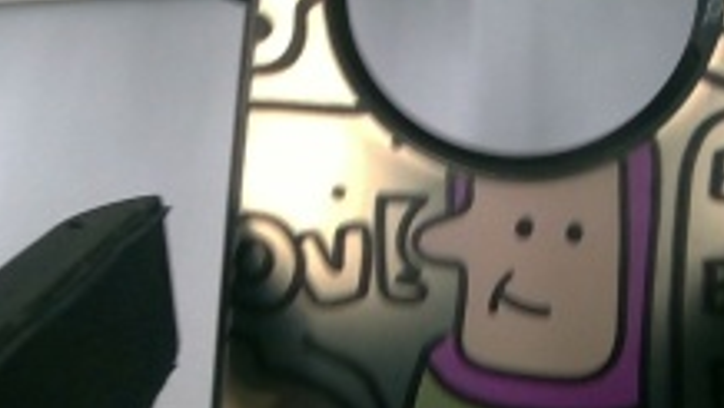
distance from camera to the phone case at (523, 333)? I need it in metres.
0.101 m
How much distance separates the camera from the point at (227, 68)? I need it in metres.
0.261 m
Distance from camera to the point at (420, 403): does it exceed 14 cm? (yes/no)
No
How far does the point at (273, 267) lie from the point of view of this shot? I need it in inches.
4.2 in
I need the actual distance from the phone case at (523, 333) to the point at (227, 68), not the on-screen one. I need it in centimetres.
18.7 cm
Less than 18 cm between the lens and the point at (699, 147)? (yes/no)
Yes
